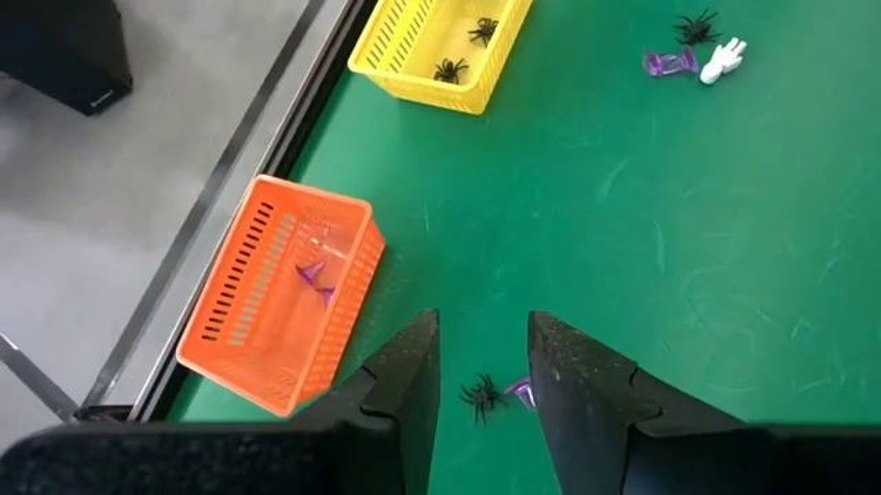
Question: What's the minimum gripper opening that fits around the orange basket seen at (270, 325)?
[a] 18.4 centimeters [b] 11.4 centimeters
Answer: b

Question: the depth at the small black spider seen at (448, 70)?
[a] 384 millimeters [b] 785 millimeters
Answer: a

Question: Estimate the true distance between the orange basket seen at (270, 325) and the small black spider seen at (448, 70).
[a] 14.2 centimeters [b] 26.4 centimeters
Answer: b

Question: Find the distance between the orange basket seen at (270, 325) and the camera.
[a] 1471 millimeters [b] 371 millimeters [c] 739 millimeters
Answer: b

